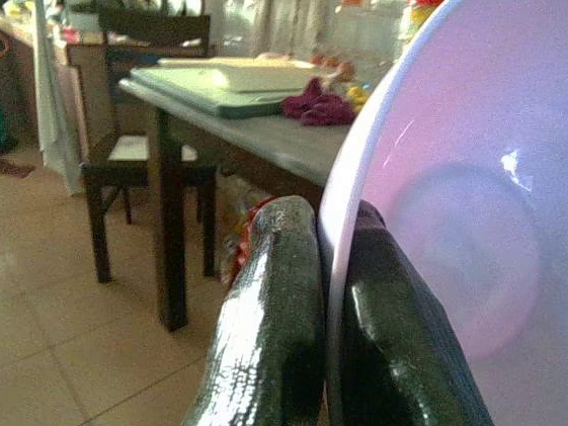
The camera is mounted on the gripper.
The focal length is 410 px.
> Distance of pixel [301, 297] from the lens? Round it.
I'd say 6 cm.
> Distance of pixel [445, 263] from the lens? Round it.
I'd say 13 cm.
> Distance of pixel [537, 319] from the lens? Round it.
I'd say 14 cm.
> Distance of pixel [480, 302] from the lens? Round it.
I'd say 14 cm.
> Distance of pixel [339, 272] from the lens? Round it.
I'd say 7 cm.
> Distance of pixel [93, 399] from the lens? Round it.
I'd say 101 cm.
